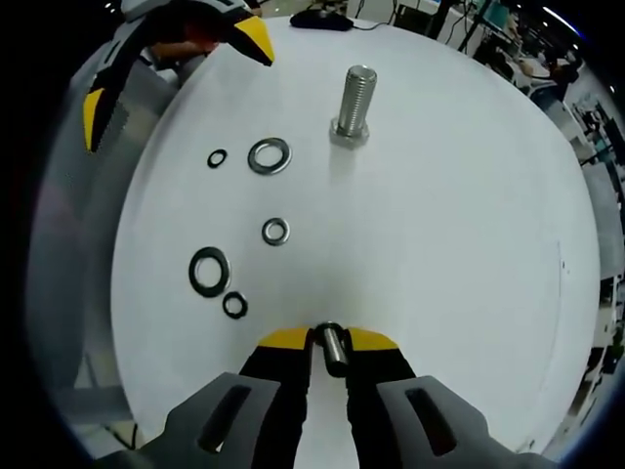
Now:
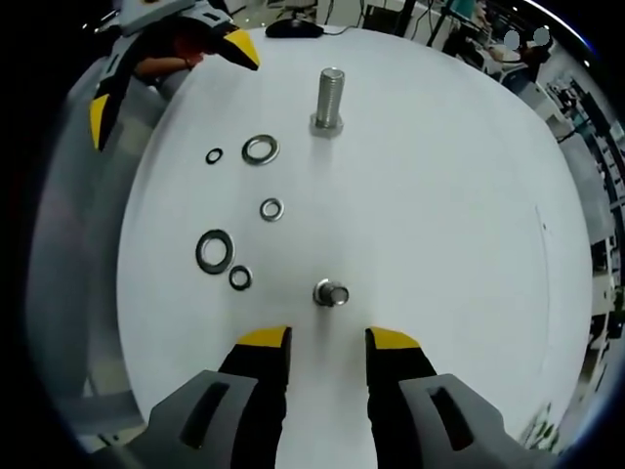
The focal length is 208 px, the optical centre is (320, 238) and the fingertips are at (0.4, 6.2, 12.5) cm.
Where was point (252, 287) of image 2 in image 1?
[247, 315]
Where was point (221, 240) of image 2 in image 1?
[216, 260]
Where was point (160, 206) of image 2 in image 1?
[156, 210]
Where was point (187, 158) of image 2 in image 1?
[189, 158]
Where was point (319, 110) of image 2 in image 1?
[342, 115]
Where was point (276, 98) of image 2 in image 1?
[294, 95]
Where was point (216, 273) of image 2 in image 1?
[210, 295]
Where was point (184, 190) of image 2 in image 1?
[181, 194]
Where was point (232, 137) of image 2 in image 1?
[240, 138]
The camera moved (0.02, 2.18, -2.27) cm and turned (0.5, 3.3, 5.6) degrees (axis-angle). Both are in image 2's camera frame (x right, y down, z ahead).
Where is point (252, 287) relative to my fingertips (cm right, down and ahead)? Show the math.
Match in image 1: (247, 315)
Lens distortion: too large to triangulate
Depth ≈ 14.4 cm
Right of the camera ≈ -5.0 cm
Down from the camera ≈ 3.6 cm
Offset = (right, down, depth) - fingertips = (-5.0, 3.6, 14.4) - (0.4, 6.2, 12.5) = (-5.4, -2.6, 1.9) cm
Between the fingers? no
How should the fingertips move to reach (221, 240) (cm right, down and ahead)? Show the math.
Match in image 1: (216, 260)
Lens distortion: too large to triangulate
Depth ≈ 14.9 cm
Right of the camera ≈ -7.7 cm
Down from the camera ≈ 0.2 cm
Offset = (right, down, depth) - fingertips = (-7.7, 0.2, 14.9) - (0.4, 6.2, 12.5) = (-8.1, -6.0, 2.4) cm
Between the fingers? no
